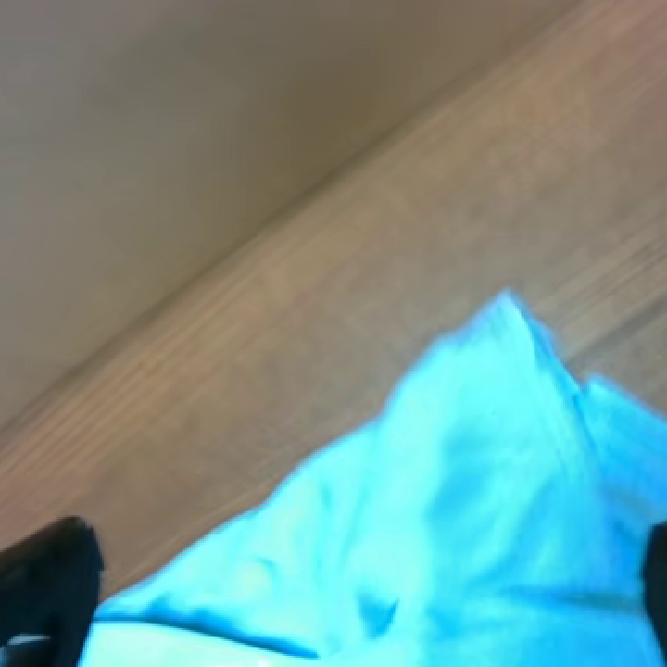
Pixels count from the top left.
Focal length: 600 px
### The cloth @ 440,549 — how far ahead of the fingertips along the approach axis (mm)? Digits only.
151

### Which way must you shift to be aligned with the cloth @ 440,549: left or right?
right

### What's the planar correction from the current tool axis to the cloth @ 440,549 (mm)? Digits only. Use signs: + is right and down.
33, 147

